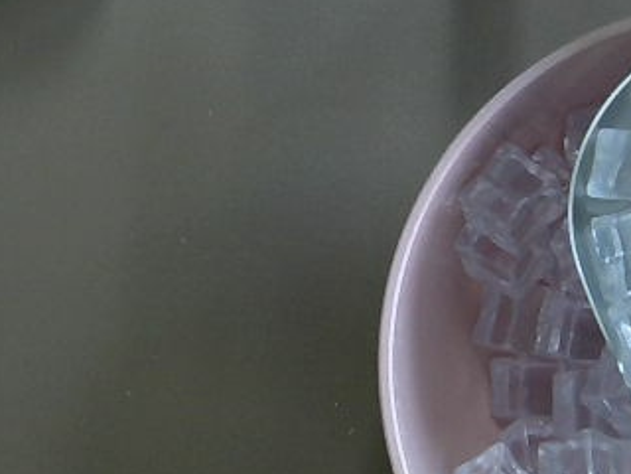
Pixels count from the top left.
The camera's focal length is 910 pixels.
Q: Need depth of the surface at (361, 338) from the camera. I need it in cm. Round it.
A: 33 cm
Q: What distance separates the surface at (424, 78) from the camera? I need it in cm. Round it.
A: 35 cm
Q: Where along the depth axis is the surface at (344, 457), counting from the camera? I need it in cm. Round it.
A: 32 cm
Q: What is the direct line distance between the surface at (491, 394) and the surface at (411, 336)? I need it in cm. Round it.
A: 7 cm
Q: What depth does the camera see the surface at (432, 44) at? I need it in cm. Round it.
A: 36 cm
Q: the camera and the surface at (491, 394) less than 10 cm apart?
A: no
